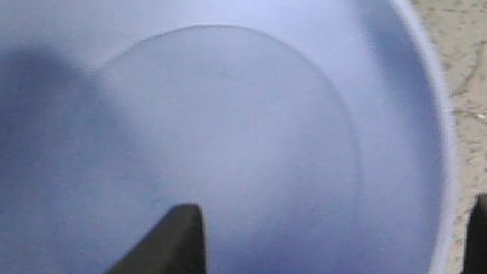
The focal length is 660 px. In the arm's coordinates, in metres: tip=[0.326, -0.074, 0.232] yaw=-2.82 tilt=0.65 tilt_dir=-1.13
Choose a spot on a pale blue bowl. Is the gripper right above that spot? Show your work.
Pale blue bowl: at (160, 137)
Where the gripper would land: (369, 254)
Offset right in the image ≈ -0.070 m
Offset up in the image ≈ 0.040 m
Image right, in the arm's axes = (cos(yaw), sin(yaw)) = (cos(-2.82), sin(-2.82)) = (-0.949, -0.316)
Image up, in the arm's axes = (-sin(yaw), cos(yaw)) = (0.316, -0.949)
Move = offset right · image right + offset up · image up = -0.070 · (-0.949, -0.316) + 0.040 · (0.316, -0.949) = (0.079, -0.016) m
New position = tip + move = (0.326, -0.074) + (0.079, -0.016) = (0.405, -0.090) m
Length of the move = √(0.079² + (-0.016)²) = 0.081 m
Lined up (within 0.02 m)? 0.081 ≥ 0.02, so no
